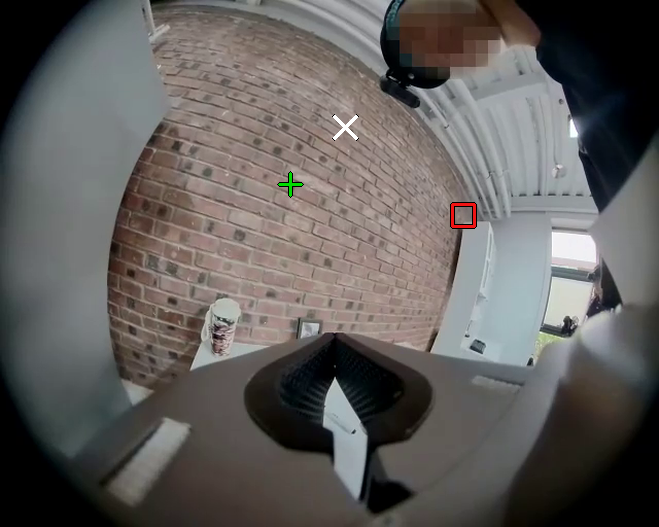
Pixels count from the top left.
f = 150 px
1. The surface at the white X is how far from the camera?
59.8cm.
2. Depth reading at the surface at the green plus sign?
52.8cm.
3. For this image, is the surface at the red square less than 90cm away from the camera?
No.
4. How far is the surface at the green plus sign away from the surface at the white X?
41.8cm.
